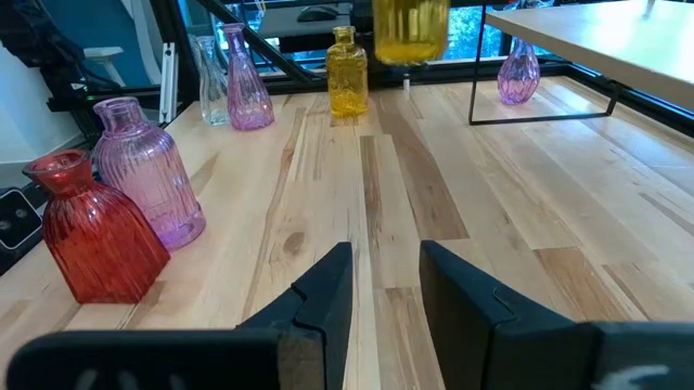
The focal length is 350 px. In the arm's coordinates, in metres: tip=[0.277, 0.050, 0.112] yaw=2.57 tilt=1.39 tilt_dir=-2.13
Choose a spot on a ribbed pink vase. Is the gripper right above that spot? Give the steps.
Ribbed pink vase: pixel (136, 157)
Where the gripper would land: below the image
Error right in the image ≈ -0.183 m
Error up in the image ≈ 0.166 m
Image right, in the arm's axes = (cos(yaw), sin(yaw)) = (cos(2.57), sin(2.57)) = (-0.841, 0.541)
Image up, in the arm's axes = (-sin(yaw), cos(yaw)) = (-0.541, -0.841)
Move = error right × image right + error up × image up = -0.183 × (-0.841, 0.541) + 0.166 × (-0.541, -0.841) = (0.064, -0.239) m
New position = tip + move = (0.277, 0.050) + (0.064, -0.239) = (0.341, -0.189) m
Distance to move = √(0.064² + (-0.239)²) = 0.247 m
Lined up (within 0.02 m)? 0.247 ≥ 0.02, so no
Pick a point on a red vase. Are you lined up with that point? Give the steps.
Red vase: pixel (106, 249)
Where the gripper would land: below the image
Error right in the image ≈ -0.192 m
Error up in the image ≈ 0.110 m
Image right, in the arm's axes = (cos(yaw), sin(yaw)) = (cos(2.57), sin(2.57)) = (-0.841, 0.541)
Image up, in the arm's axes = (-sin(yaw), cos(yaw)) = (-0.541, -0.841)
Move = error right × image right + error up × image up = -0.192 × (-0.841, 0.541) + 0.110 × (-0.541, -0.841) = (0.102, -0.196) m
New position = tip + move = (0.277, 0.050) + (0.102, -0.196) = (0.379, -0.146) m
Distance to move = √(0.102² + (-0.196)²) = 0.221 m
Lined up (within 0.02 m)? 0.221 ≥ 0.02, so no
